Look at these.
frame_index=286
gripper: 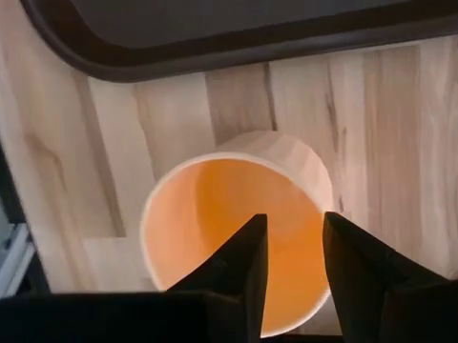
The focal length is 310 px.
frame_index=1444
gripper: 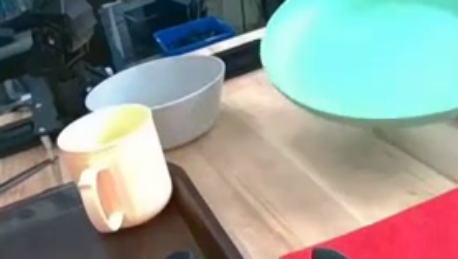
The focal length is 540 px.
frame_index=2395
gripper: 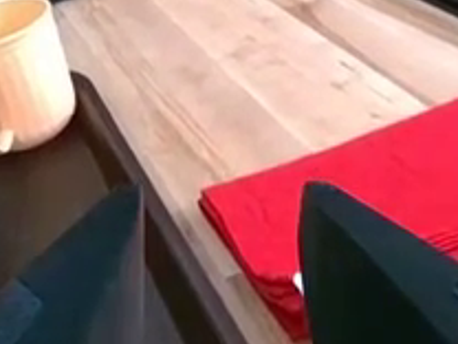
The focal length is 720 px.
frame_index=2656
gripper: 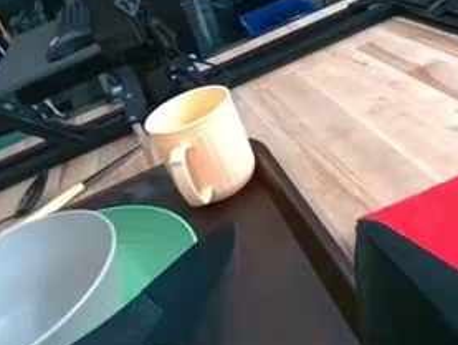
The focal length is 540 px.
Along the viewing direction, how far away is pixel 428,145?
476 millimeters
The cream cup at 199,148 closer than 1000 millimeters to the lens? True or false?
true
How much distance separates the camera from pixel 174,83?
770 millimeters
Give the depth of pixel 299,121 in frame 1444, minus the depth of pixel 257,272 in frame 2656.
191 millimeters
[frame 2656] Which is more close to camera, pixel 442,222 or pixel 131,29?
pixel 442,222
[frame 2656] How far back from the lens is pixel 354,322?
333 millimeters
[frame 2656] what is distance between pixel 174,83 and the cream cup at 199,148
314 millimeters
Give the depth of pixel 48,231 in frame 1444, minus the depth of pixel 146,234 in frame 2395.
105 millimeters
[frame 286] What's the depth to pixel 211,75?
206 millimeters
